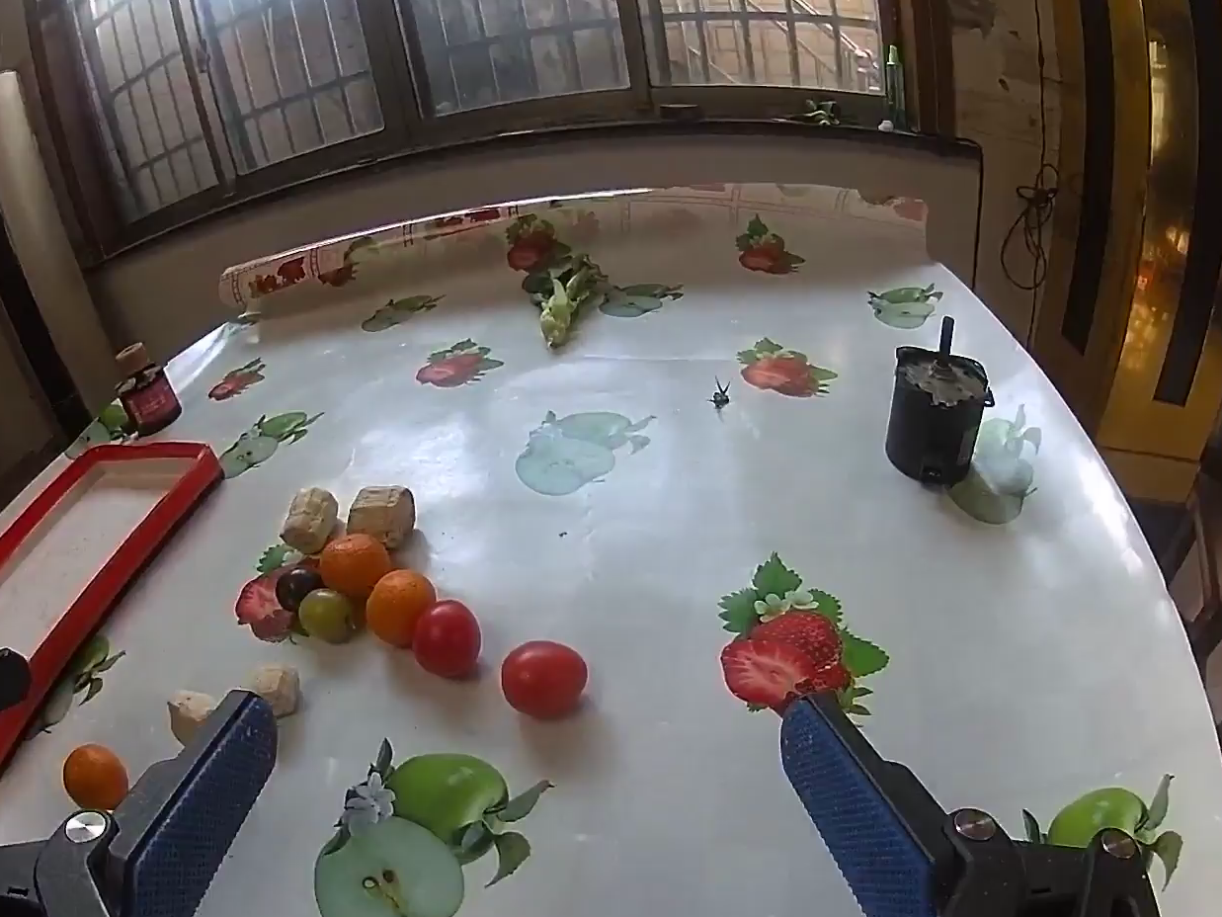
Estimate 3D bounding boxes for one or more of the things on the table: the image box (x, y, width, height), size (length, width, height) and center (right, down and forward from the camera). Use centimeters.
1. red tomato: [501, 640, 87, 78]; [2.6, 1.8, 2.2]; [-1.9, 7.4, 18.9] cm
2. red tomato: [411, 600, 70, 78]; [2.5, 2.0, 2.3]; [-5.8, 6.9, 21.0] cm

